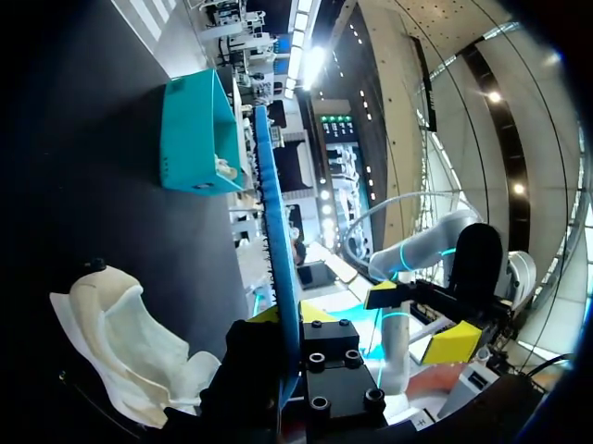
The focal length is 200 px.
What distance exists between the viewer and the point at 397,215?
551.5 cm

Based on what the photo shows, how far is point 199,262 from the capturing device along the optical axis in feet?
1.729

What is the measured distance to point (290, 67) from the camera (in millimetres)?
5141

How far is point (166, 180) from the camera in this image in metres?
0.359

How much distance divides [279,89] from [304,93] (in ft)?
3.183

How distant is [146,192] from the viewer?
0.991 ft

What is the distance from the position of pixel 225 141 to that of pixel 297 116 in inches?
269.87

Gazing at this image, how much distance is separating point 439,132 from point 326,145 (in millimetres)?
3948

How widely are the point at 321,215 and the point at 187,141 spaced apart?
6577 millimetres

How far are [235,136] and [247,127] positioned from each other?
8.663 feet

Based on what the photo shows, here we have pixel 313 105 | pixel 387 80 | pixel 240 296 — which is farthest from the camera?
pixel 313 105

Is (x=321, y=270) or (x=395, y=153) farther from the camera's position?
(x=321, y=270)

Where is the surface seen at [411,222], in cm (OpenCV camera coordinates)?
(362.5, -13.1, 529.0)

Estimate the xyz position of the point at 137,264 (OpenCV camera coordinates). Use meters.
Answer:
(-0.265, 0.063, 0.249)

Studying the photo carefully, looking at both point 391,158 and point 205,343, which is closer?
point 205,343

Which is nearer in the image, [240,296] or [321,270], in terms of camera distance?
[240,296]

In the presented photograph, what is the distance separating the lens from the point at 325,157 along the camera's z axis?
6.585 meters

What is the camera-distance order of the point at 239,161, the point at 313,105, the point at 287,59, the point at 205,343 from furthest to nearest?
the point at 313,105 > the point at 287,59 > the point at 239,161 > the point at 205,343

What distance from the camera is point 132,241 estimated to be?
0.243 meters

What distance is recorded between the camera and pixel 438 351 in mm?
74

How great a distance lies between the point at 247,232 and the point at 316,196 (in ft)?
15.268

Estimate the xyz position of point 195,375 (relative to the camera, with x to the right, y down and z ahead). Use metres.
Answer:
(-0.110, 0.166, 0.151)

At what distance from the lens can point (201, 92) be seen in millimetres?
343
